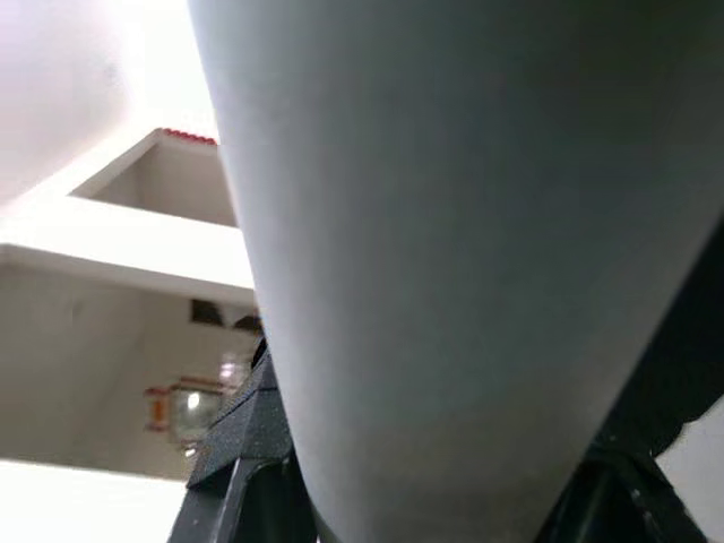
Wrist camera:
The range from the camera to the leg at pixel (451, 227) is 8 cm.
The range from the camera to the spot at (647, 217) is 8 cm.
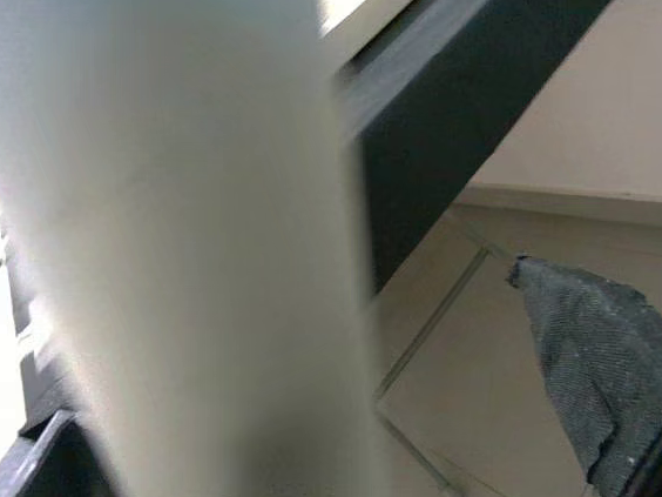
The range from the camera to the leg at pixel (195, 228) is 6 cm.
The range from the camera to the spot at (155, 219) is 6 cm.
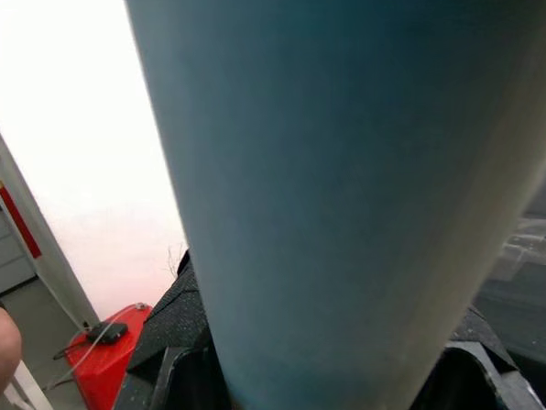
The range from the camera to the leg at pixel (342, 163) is 6 cm.
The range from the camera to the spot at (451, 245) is 7 cm.
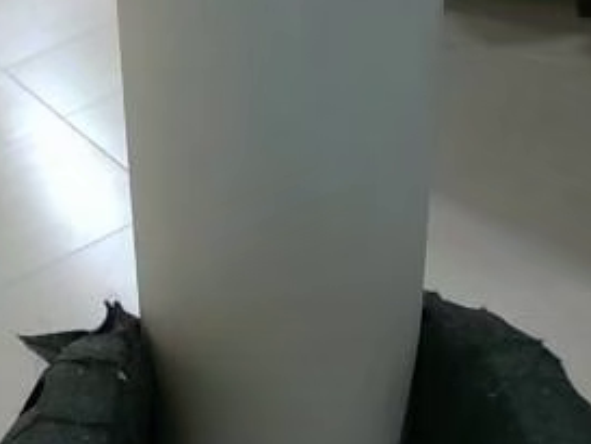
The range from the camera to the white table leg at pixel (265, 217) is 8 cm.
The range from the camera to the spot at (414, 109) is 8 cm.
